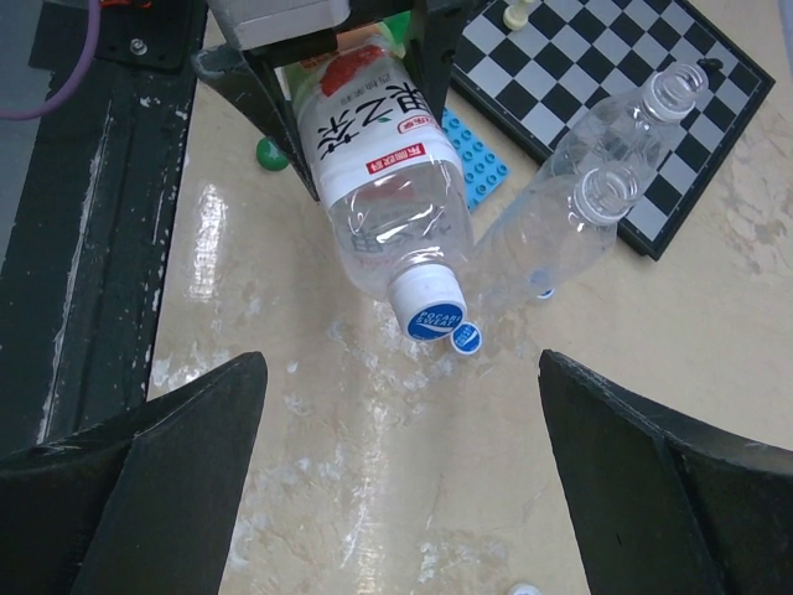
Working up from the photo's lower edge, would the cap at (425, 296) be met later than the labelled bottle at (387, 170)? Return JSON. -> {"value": "no"}
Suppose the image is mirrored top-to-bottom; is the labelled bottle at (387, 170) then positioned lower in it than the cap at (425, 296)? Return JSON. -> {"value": "yes"}
